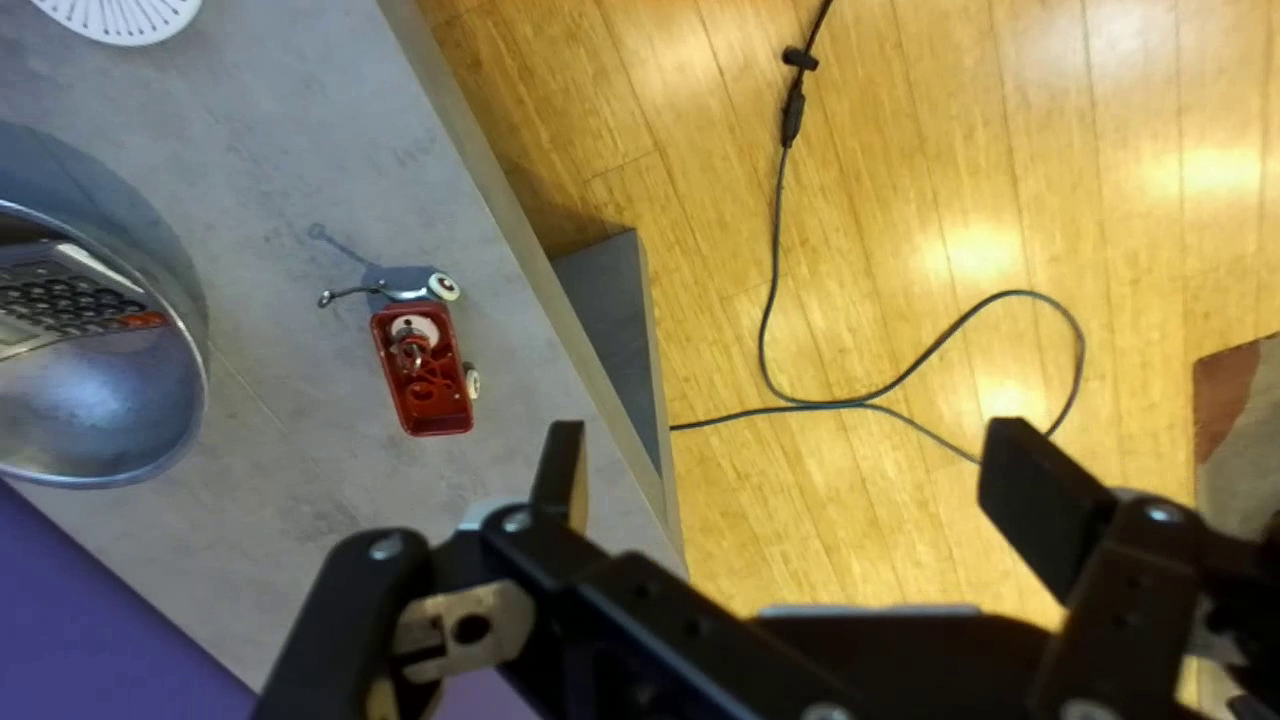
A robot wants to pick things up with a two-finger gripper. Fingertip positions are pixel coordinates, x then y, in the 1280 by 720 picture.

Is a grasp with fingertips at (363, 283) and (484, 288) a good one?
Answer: No

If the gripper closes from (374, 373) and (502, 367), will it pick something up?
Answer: Yes

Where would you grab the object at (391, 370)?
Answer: [[375, 363], [499, 372]]

